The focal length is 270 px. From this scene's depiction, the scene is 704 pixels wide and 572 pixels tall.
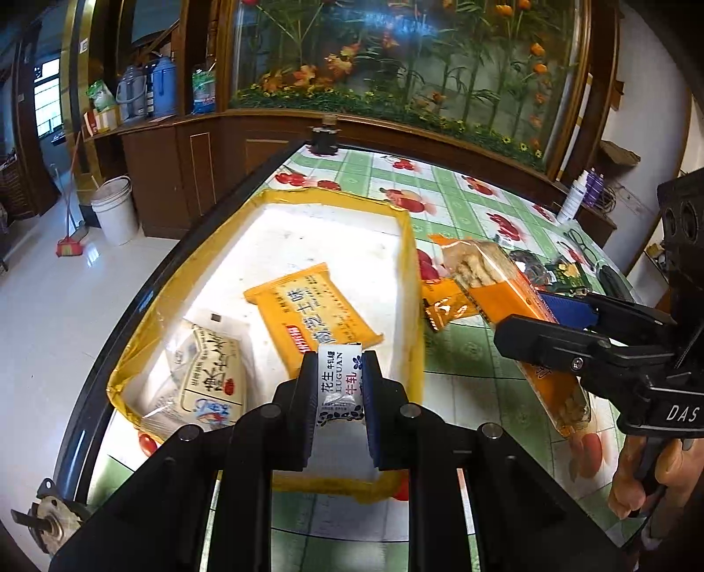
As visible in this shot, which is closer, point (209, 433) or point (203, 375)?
point (209, 433)

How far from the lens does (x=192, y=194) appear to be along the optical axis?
1259 mm

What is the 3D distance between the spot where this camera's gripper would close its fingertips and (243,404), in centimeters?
6.5

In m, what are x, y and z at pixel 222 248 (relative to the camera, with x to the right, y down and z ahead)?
(-0.117, -0.041, 0.256)

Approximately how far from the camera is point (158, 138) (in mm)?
984

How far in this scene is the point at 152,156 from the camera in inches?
41.44

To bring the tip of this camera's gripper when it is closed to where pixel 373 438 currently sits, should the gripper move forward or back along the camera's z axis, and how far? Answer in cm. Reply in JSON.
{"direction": "back", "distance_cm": 5.7}

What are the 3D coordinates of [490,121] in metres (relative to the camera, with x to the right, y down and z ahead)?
(0.777, -0.856, 1.035)

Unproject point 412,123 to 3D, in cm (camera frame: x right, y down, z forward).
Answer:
(35.2, -78.9, 109.0)

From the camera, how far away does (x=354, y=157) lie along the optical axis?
55.7 centimetres

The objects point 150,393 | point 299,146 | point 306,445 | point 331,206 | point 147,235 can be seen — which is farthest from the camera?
point 147,235

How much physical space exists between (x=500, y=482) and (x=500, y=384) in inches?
7.61

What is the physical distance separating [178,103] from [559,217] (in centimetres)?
169.7

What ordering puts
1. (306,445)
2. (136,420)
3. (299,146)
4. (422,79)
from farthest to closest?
1. (422,79)
2. (299,146)
3. (136,420)
4. (306,445)

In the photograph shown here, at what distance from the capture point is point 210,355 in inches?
5.72

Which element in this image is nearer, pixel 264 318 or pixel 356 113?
pixel 264 318

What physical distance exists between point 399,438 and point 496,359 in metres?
0.200

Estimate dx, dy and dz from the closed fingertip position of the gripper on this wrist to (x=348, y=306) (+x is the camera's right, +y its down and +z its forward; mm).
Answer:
(8, -21, 90)

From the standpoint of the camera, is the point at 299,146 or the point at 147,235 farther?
the point at 147,235

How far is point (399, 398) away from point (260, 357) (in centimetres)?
13.6

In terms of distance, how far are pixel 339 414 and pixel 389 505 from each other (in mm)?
94

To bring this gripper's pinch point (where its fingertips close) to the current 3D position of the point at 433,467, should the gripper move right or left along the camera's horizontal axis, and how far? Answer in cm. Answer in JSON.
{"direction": "right", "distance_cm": 2.4}

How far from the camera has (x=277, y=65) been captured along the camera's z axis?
0.946 m

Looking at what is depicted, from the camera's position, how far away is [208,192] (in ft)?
4.333

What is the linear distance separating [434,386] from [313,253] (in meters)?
0.180

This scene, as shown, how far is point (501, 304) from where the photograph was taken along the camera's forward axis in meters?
0.101

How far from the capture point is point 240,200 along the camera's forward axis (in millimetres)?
347
